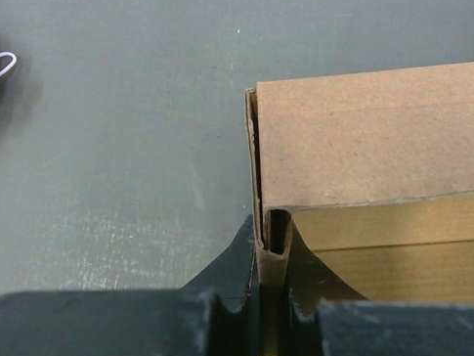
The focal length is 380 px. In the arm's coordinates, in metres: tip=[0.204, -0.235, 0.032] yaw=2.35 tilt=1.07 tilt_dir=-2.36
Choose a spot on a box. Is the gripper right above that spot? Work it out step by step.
Box: at (425, 179)
Spot straight below the gripper: (271, 224)
Error right in the image ≈ 0.032 m
Error up in the image ≈ 0.004 m
Image right, in the arm's axes = (cos(yaw), sin(yaw)) = (cos(2.35), sin(2.35)) = (-0.703, 0.711)
Image up, in the arm's axes = (-sin(yaw), cos(yaw)) = (-0.711, -0.703)
Move = error right * image right + error up * image up = 0.032 * (-0.703, 0.711) + 0.004 * (-0.711, -0.703) = (-0.025, 0.020) m
New position = tip + move = (0.204, -0.235) + (-0.025, 0.020) = (0.179, -0.215) m
Length of the move = sqrt((-0.025)^2 + 0.020^2) = 0.032 m
Lined up (within 0.02 m)? 0.032 >= 0.02, so no
